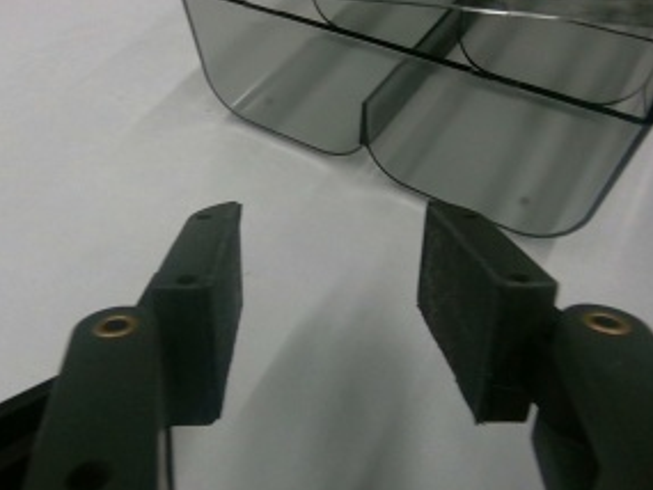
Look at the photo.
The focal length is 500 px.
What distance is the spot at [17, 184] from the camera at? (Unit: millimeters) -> 160
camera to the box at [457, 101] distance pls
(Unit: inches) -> 4.5
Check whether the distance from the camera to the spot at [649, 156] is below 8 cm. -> No
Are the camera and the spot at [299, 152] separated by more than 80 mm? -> Yes
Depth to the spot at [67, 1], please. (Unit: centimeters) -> 23.1
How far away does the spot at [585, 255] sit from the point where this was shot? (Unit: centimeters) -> 13.5
